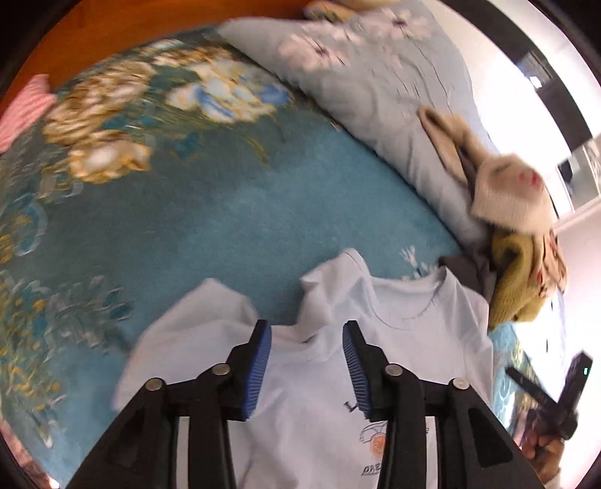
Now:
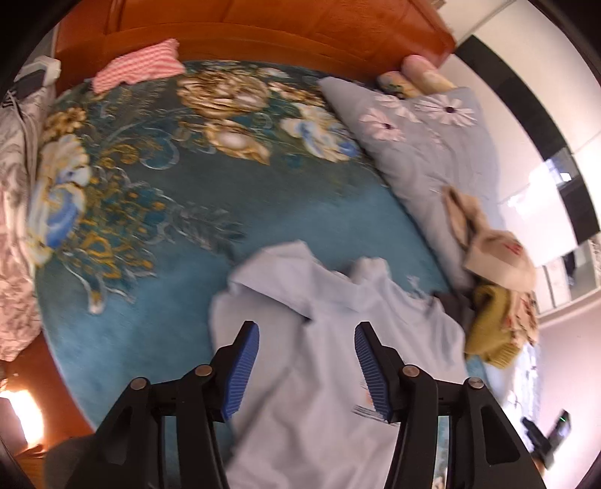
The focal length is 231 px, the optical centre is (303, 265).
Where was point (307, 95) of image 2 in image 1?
[204, 51]
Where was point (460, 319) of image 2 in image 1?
[481, 288]
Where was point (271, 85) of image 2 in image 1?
[155, 60]
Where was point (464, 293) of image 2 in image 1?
[479, 251]
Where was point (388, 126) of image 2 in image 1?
[320, 50]
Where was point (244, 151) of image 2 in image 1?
[116, 165]
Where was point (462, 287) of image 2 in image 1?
[474, 240]
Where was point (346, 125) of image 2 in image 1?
[264, 66]
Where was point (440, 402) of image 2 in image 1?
on the gripper
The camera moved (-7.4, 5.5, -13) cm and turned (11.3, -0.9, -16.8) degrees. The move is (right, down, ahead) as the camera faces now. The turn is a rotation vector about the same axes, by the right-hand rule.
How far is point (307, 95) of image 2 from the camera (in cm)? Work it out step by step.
In image 1: (204, 51)
Lens distortion: too large to triangulate
Depth ≈ 48.2 cm
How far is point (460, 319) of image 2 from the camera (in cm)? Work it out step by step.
In image 1: (481, 288)
Lens distortion: too large to triangulate
Depth ≈ 37.0 cm
